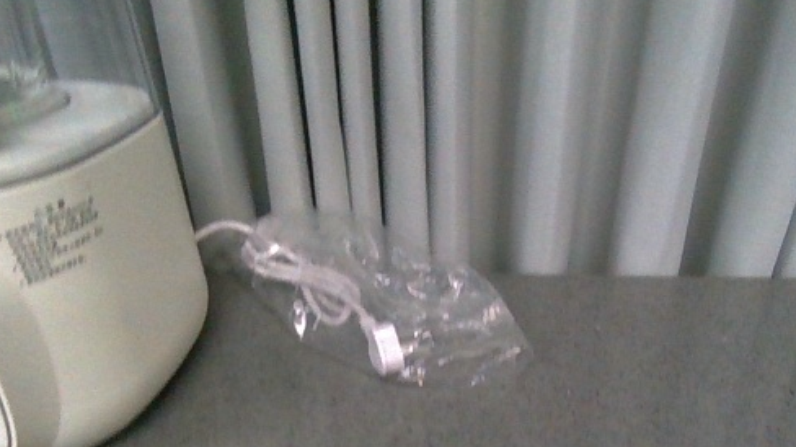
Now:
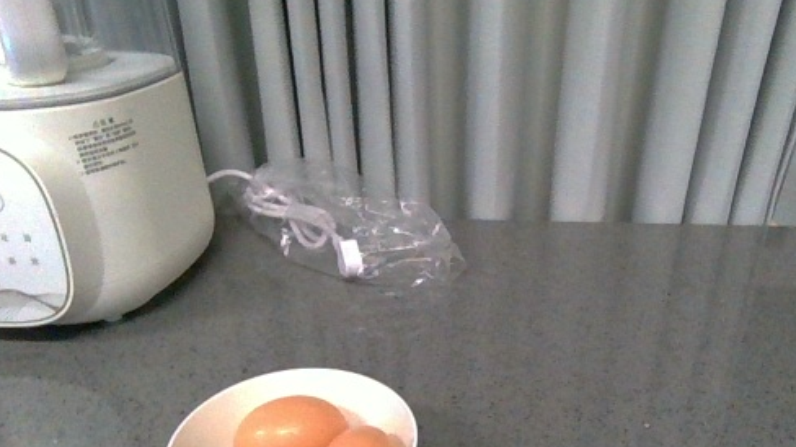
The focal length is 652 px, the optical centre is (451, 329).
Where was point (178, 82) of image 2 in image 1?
[157, 130]
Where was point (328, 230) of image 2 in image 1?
[355, 306]
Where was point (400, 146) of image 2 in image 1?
[435, 187]
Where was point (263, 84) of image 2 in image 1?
[265, 113]
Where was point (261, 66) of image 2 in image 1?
[262, 91]
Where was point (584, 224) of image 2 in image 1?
[659, 280]
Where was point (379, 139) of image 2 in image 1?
[410, 180]
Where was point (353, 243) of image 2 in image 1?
[390, 333]
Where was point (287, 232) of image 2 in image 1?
[301, 306]
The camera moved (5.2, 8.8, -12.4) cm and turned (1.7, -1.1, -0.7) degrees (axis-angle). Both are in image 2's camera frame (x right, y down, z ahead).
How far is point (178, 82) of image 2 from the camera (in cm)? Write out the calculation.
In image 1: (157, 130)
Lens distortion: small
Without the rotation = (157, 130) rotated by (-1.7, 1.1, 0.7) degrees = (177, 149)
Shift in y = 149 − 82 = 67 px
Pixels from centre = 149 − 329 = -180 px
Depth = (focal length × move down − pixels from centre × move ahead) ÷ shift = (652 × 8.8 − (-180) × (-12.4)) ÷ 67 = (5737.6 − 2232) ÷ 67 = 3505.6 ÷ 67 = 52.3 cm
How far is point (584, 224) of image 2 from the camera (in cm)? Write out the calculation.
In image 1: (659, 280)
Lens distortion: small
Without the rotation = (659, 280) rotated by (-1.7, 1.1, 0.7) degrees = (673, 302)
Shift in x = 673 − 584 = 89 px
Pixels from centre = 673 − 451 = 222 px
Depth = (focal length × move right − pixels from centre × move ahead) ÷ shift = (652 × 5.2 − 222 × (-12.4)) ÷ 89 = (3390.4 − (-2752.8)) ÷ 89 = 6143.2 ÷ 89 = 69.0 cm
